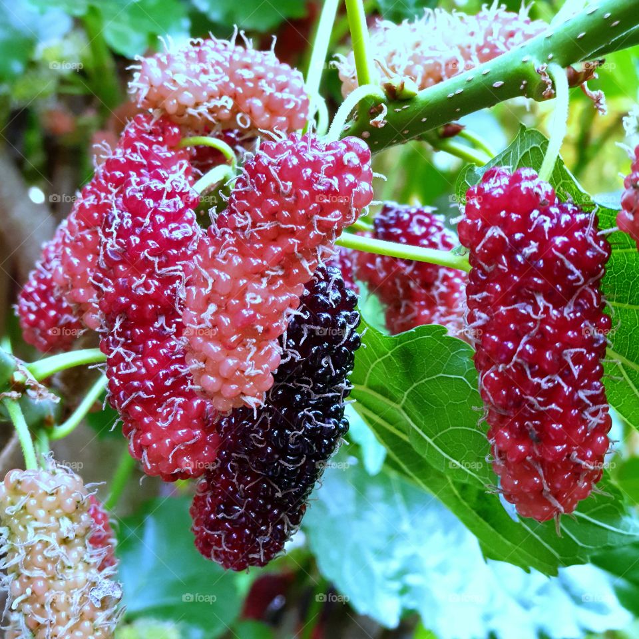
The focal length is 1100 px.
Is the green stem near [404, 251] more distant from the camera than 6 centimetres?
Yes.
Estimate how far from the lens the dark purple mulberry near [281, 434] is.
12.2 centimetres.
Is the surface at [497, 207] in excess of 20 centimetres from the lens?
No.
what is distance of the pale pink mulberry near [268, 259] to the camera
11.0 centimetres.
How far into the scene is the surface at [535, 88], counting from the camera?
12.7 centimetres.
